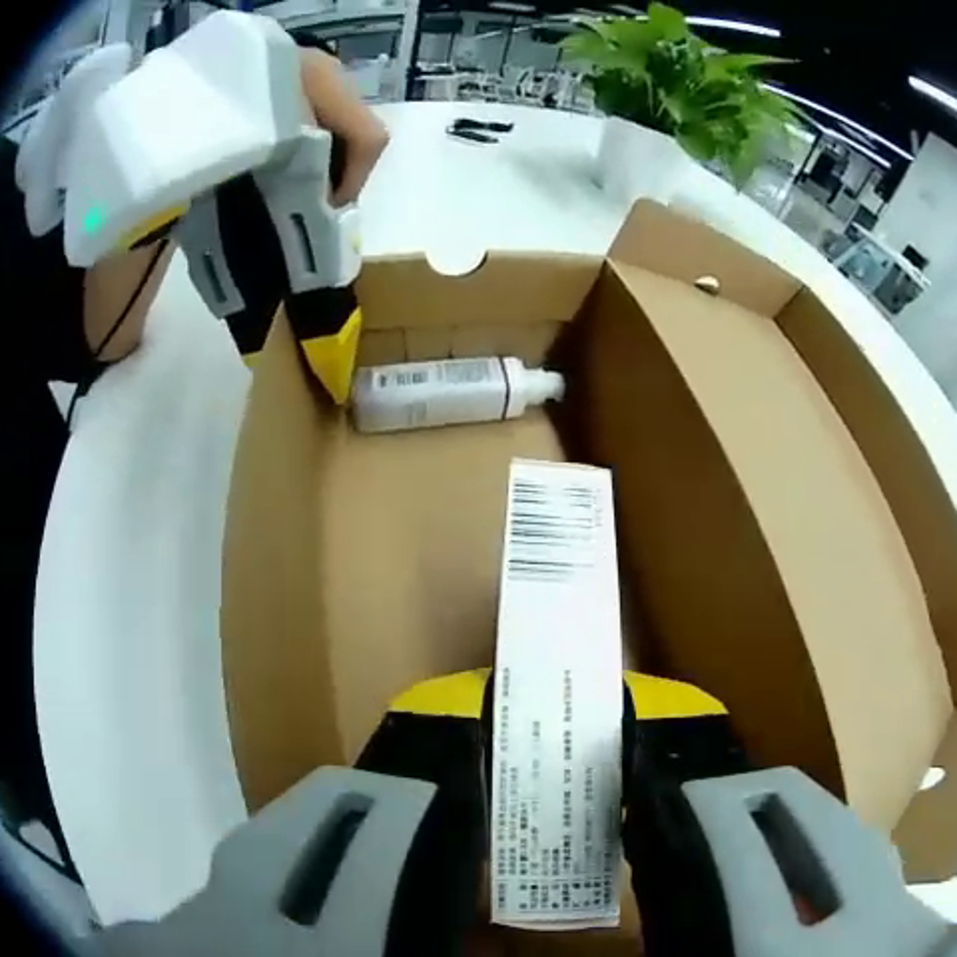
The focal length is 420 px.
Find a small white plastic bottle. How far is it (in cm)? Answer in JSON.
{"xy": [449, 391], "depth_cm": 20.4}
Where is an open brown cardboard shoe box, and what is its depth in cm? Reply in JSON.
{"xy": [768, 539], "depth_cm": 11.9}
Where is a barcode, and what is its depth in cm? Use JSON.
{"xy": [555, 527], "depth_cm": 10.1}
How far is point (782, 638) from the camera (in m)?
0.111
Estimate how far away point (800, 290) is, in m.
0.231
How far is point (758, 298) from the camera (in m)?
0.233
